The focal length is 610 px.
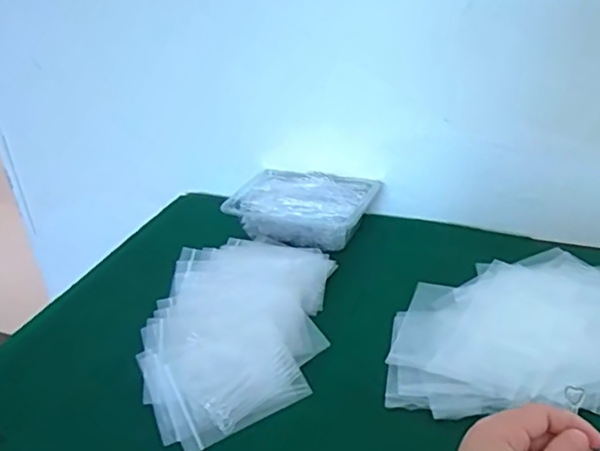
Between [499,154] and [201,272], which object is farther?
[499,154]

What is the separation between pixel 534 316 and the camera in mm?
578

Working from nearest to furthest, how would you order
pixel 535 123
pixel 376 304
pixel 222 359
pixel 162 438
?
pixel 162 438, pixel 222 359, pixel 376 304, pixel 535 123

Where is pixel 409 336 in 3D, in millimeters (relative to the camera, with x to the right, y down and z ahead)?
(107, 108, 594)

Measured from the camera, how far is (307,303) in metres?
0.64

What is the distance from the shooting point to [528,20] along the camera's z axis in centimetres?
79.4

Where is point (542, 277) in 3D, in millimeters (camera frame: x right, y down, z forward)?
(251, 53, 630)

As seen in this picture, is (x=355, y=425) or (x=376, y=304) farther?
(x=376, y=304)

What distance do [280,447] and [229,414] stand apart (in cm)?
5.3

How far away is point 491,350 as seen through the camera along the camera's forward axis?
0.56 metres

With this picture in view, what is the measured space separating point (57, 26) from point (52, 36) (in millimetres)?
20

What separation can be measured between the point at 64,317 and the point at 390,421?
0.36 m

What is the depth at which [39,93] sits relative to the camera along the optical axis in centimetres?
101.3

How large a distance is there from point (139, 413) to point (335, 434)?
6.65 inches

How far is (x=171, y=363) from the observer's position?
0.56 metres

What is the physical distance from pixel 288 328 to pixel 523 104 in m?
0.46

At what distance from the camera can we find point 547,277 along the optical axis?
62.8 centimetres

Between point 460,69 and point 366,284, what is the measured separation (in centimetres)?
36.9

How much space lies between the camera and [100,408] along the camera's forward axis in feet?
1.78

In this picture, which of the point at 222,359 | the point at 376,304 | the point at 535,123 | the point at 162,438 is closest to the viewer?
the point at 162,438

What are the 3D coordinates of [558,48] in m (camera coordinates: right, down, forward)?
(0.337, -0.231, 0.785)

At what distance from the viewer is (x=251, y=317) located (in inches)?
24.10
